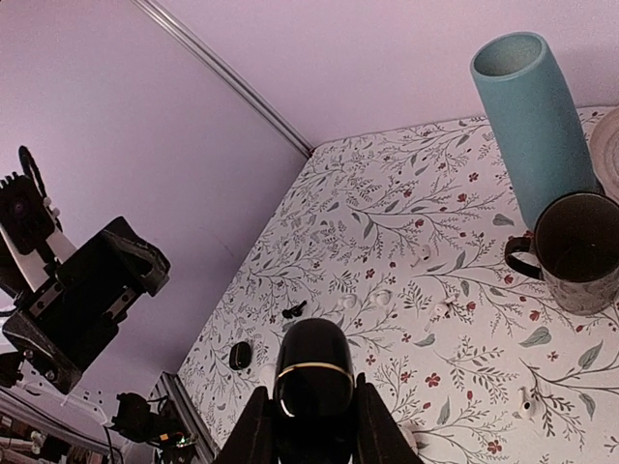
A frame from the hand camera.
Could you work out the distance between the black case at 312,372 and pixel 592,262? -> 32.6 centimetres
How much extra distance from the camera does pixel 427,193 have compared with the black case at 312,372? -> 41.7 centimetres
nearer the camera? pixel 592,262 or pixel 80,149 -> pixel 592,262
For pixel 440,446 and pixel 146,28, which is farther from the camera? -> pixel 146,28
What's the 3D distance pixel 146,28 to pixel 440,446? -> 98.2 centimetres
